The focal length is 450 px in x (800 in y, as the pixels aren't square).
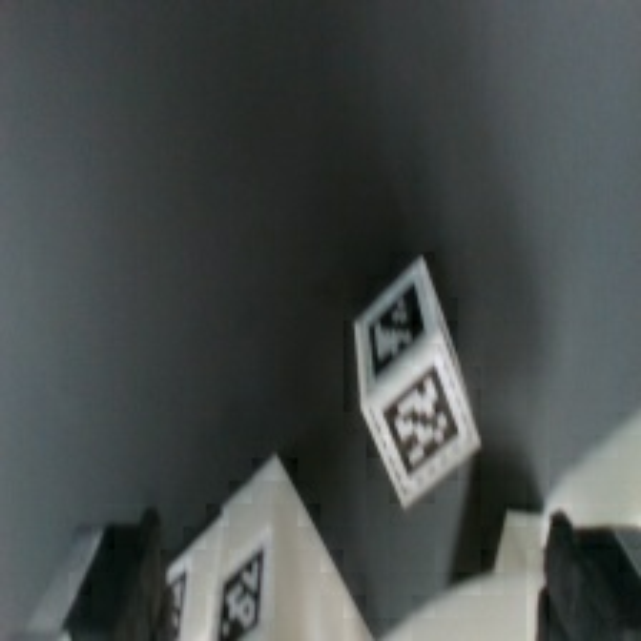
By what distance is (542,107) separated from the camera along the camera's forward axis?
15.5 cm

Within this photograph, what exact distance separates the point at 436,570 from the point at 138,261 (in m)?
0.156

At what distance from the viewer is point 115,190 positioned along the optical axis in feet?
0.526

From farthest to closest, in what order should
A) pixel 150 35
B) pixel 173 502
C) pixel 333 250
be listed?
pixel 173 502 → pixel 333 250 → pixel 150 35

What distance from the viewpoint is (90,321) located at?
0.176 metres

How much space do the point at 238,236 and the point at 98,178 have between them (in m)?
0.049

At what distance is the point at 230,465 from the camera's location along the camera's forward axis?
0.198 m

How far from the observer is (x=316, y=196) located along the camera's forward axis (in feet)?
0.533

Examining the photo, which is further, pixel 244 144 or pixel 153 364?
pixel 153 364

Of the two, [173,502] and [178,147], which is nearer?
[178,147]

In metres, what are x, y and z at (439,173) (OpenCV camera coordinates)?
(0.041, -0.028, 0.161)

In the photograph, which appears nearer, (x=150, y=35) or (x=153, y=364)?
(x=150, y=35)

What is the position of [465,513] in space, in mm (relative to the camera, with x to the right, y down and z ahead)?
(64, 51, 209)

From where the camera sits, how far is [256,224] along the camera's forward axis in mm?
165

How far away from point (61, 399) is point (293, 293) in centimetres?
9.9

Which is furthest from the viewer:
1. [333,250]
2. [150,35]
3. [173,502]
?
[173,502]

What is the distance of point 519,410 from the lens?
7.58 inches

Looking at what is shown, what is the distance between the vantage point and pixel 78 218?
0.536ft

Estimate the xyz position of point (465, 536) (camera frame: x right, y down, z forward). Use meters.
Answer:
(0.066, 0.059, 0.213)

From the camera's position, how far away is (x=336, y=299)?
0.574 feet

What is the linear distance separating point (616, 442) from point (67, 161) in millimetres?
229

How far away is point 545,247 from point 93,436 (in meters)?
0.187

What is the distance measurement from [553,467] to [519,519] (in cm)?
2.0
